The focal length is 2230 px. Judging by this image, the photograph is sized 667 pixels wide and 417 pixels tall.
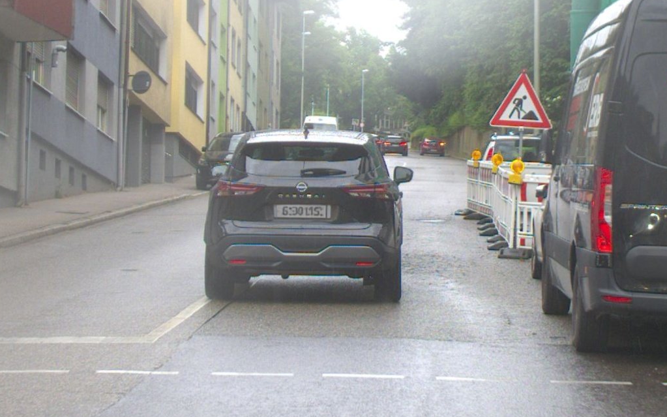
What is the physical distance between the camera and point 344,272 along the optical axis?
19.8m

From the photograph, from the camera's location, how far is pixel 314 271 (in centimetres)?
1972

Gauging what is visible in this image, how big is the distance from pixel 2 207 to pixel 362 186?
2037cm

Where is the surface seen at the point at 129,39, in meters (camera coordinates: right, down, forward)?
(-5.10, -4.19, 55.63)

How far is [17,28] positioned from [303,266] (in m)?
21.5

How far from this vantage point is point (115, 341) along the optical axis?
53.5 ft

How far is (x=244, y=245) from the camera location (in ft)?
64.6

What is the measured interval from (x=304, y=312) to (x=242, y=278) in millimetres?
656

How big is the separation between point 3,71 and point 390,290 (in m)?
21.1

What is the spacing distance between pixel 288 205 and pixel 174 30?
4663cm

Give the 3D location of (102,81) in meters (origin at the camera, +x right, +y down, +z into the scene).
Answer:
(-5.38, -2.94, 51.86)

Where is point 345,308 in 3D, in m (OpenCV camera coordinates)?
(0.10, 0.88, 19.73)

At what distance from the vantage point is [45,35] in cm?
4102

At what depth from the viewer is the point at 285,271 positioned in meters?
19.7

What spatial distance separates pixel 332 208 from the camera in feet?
64.7

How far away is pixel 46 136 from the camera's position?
4260 centimetres

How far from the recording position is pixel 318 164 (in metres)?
19.7

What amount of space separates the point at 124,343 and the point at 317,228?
12.3 feet
